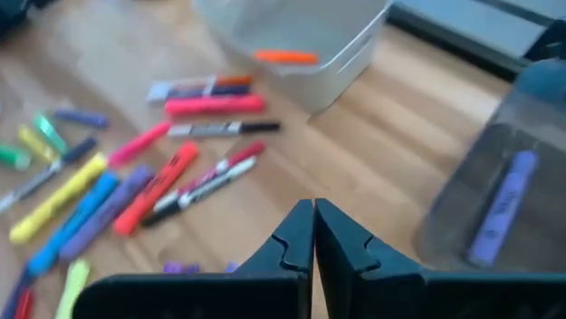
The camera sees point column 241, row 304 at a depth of 36 millimeters.
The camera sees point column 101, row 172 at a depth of 344 millimeters.
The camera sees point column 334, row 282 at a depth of 75 millimeters.
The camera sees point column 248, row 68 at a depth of 365 millimeters.
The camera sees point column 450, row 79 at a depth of 339 millimeters.
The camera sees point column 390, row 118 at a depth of 329 millimeters.
